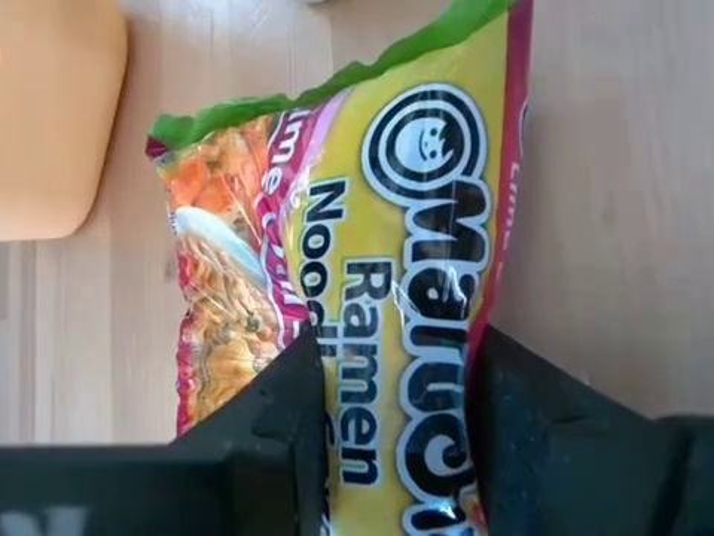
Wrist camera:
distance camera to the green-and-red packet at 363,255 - 80 mm
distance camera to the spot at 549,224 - 105 mm
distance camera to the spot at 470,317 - 77 mm
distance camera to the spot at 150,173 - 198 mm
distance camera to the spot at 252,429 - 62 mm
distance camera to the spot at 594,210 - 100 mm
